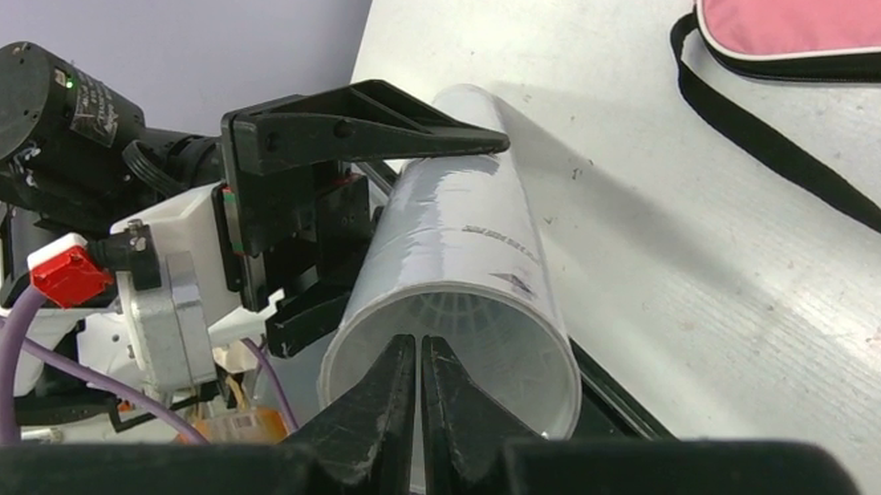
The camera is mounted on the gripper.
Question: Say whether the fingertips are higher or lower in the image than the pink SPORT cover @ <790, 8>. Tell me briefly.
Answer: The fingertips are lower in the image.

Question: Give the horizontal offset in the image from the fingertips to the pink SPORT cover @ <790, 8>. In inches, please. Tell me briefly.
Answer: About 7.7 in right.

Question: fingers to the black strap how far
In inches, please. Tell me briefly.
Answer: Estimated at 11.2 in.

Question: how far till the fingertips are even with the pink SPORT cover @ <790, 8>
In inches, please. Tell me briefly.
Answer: 8.6 in in the pointing direction.

